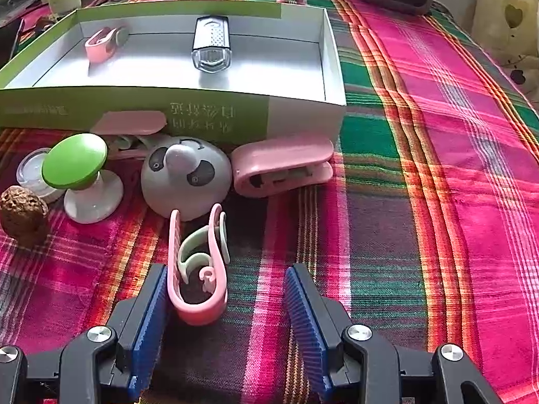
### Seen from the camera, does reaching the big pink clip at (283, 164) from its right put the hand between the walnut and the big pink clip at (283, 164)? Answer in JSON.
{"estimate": "no"}

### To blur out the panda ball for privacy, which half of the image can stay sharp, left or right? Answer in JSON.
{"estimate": "right"}

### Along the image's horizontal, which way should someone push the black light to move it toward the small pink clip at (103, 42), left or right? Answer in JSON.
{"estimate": "left"}

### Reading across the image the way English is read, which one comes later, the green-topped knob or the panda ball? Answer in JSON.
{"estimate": "the panda ball"}

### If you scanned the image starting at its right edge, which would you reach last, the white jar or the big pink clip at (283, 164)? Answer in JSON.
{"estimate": "the white jar"}

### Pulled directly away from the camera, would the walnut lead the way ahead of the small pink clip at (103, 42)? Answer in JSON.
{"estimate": "no"}

